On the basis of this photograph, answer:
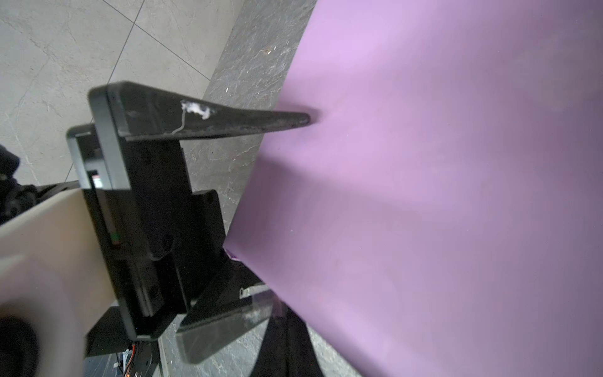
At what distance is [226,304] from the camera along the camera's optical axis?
0.109 meters

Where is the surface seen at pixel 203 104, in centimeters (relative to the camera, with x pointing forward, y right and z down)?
(8.7, -3.5, -3.2)

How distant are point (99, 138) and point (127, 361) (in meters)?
0.386

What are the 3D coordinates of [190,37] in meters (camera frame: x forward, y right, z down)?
(0.564, -0.264, -0.380)

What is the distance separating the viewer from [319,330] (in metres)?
0.065

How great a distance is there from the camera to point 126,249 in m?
0.094

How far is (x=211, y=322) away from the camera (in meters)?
0.101

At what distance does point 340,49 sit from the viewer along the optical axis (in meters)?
0.096

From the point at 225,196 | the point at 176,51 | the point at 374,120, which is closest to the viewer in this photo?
the point at 374,120

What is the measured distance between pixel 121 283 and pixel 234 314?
55 mm

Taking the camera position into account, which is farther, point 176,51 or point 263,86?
point 176,51

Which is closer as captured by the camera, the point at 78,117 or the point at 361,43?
the point at 361,43

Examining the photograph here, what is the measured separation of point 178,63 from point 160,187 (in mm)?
603

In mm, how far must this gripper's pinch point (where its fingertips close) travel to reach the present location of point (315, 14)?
148

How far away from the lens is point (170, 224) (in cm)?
10.9

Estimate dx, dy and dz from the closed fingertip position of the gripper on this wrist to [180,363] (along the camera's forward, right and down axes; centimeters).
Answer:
(16.2, -13.1, 14.9)

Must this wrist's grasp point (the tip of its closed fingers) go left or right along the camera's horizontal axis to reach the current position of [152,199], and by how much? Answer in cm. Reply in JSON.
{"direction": "left", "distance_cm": 6.2}

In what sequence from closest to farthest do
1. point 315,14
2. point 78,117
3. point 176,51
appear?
point 315,14 < point 78,117 < point 176,51

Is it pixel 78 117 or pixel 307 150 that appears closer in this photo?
pixel 307 150

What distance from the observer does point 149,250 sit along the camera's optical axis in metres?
0.093

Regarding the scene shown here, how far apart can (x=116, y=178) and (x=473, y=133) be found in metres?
0.122

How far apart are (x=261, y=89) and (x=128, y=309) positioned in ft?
0.986

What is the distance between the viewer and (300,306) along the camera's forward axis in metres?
0.071

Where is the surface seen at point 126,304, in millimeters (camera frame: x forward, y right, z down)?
(101, -78, 52)

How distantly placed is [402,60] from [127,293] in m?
0.149

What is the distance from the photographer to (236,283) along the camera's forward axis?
0.437 feet

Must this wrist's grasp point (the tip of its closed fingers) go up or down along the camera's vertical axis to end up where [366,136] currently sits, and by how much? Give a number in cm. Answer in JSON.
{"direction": "up", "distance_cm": 6.7}
